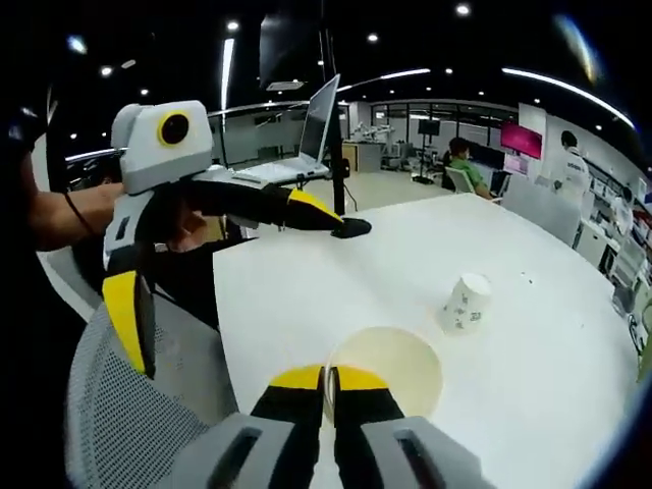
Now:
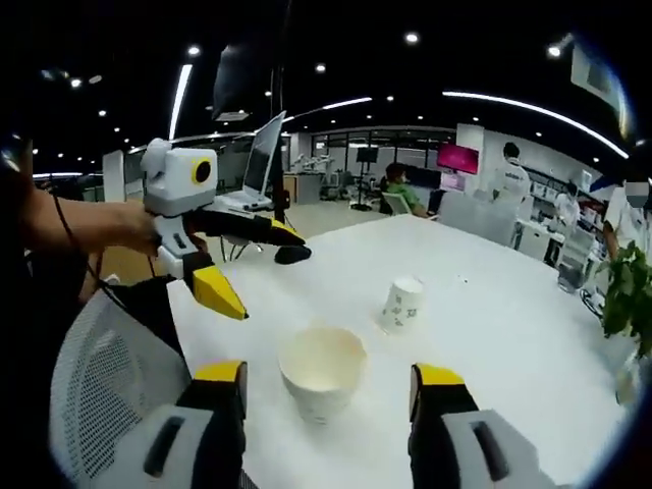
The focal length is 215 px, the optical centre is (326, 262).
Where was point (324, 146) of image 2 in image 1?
[384, 116]
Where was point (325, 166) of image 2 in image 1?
[386, 136]
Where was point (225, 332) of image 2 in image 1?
[269, 313]
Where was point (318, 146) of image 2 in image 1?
[378, 115]
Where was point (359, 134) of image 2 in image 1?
[419, 106]
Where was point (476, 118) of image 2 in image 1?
[537, 100]
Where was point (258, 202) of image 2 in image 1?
[314, 170]
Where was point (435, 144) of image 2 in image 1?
[497, 122]
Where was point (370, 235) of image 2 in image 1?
[434, 214]
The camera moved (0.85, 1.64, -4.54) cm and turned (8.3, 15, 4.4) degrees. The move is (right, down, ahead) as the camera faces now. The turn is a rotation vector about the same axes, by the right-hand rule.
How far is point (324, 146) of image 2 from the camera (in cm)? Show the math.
Match in image 1: (384, 116)
Lens distortion: too large to triangulate
Depth ≈ 510.4 cm
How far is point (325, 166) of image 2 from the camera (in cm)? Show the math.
Match in image 1: (386, 136)
Lens distortion: too large to triangulate
Depth ≈ 487.2 cm
